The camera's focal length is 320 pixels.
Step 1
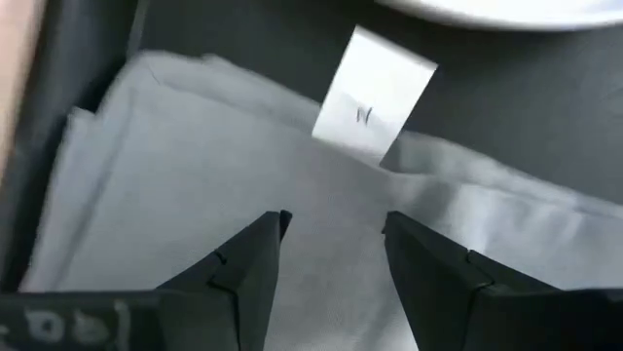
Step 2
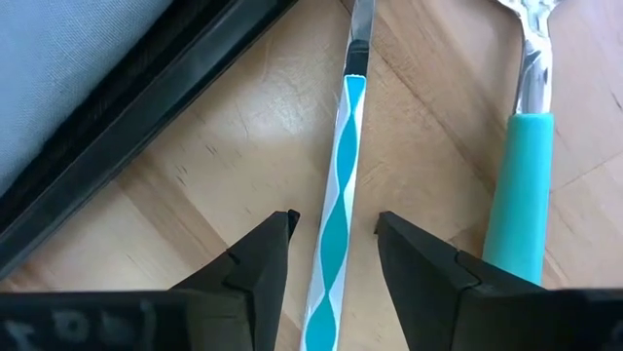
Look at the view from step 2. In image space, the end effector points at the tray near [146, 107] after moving up.
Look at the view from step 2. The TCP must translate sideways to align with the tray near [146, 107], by 5.9 centimetres to the left.
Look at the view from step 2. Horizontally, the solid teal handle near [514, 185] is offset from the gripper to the right.
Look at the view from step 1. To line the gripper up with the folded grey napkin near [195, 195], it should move 5.7 centimetres to the left and 0.2 centimetres up.
